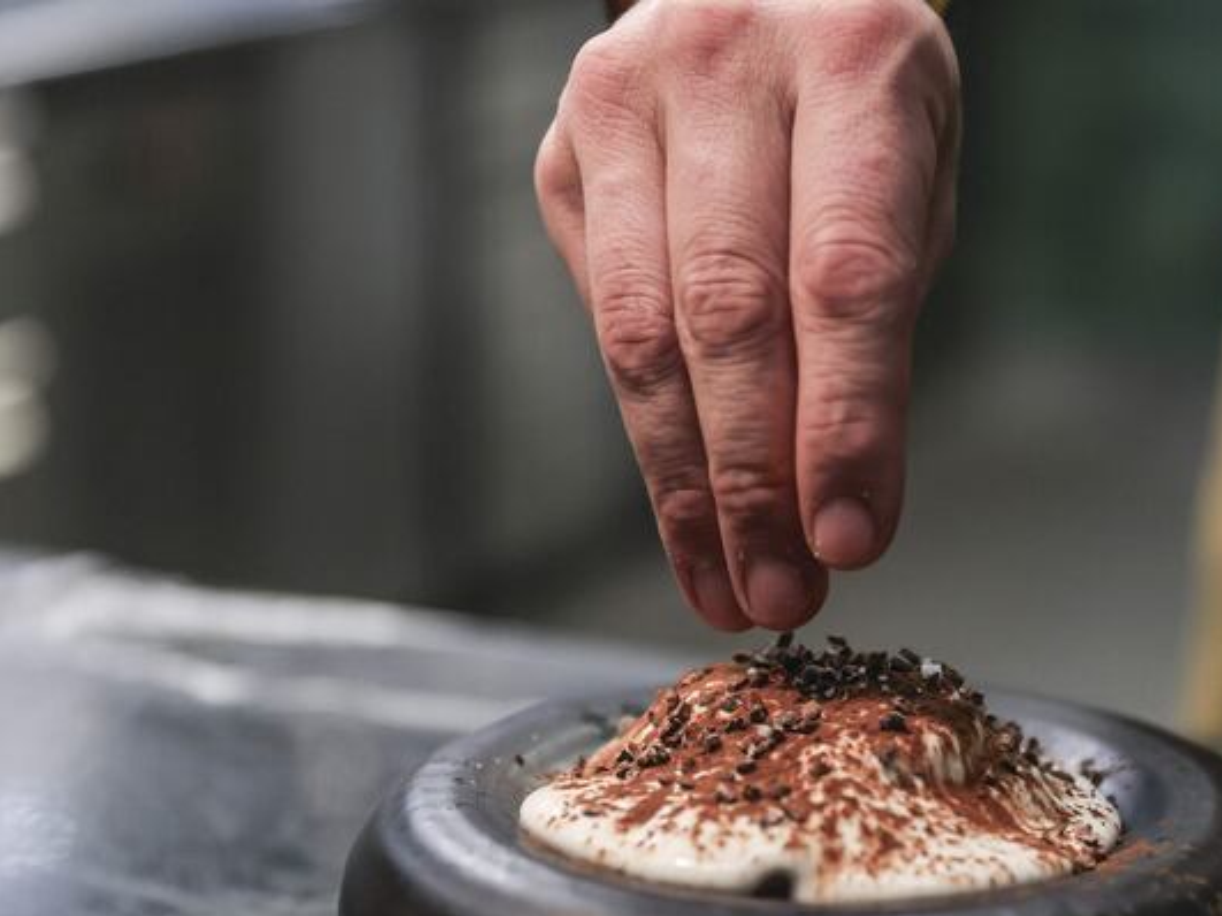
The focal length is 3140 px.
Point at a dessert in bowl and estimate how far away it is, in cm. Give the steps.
Location: (825, 783)
Edges: (548, 779), (1114, 806)
Apparent size = √((1114 - 548)² + (806 - 779)²) = 567 px
Physical size ≈ 10.6 cm
Distance = focal length · physical size / apparent size = 3140 · 10.6 / 567 = 58.7 cm
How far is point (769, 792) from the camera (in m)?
0.571
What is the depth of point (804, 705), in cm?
60.9
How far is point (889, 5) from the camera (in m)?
0.606
